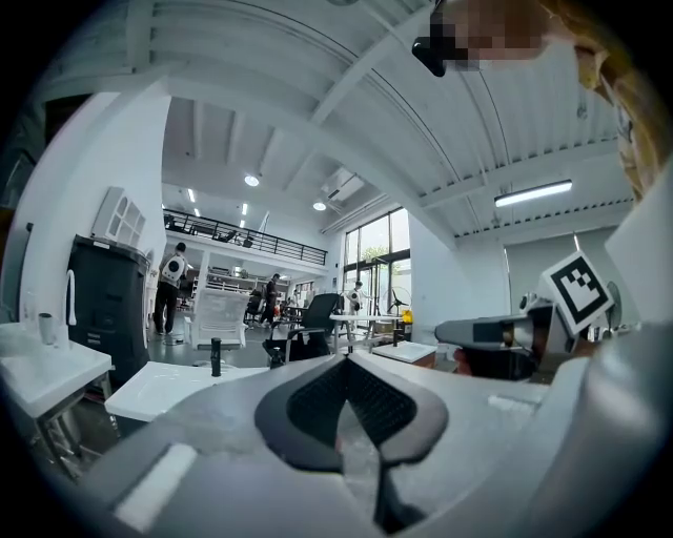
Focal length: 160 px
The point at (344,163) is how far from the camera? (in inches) That's 56.5 inches.
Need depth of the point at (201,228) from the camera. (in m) It's roughly 4.512 metres from the lens.
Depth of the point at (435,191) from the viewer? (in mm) About 1905 millimetres from the camera.
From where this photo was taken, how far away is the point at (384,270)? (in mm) Close to 4833 millimetres.
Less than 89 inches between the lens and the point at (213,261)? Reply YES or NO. NO
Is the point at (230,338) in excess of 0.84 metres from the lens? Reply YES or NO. YES
